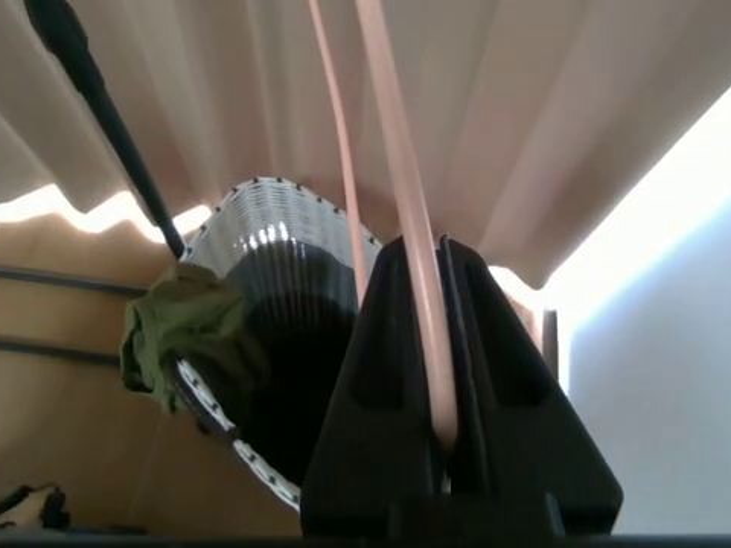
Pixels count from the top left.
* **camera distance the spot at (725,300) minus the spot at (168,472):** -0.37m
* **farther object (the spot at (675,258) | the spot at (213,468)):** the spot at (213,468)
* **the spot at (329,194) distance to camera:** 1.03m
